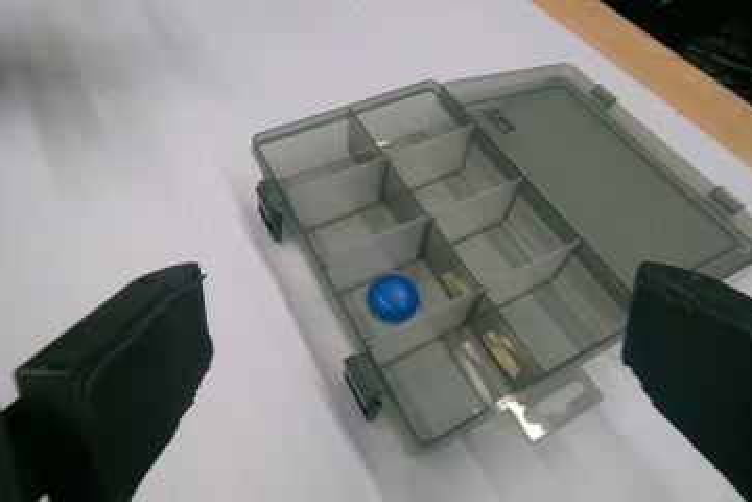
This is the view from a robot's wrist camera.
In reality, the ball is 3 centimeters wide.
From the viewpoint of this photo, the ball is 25 centimeters away.
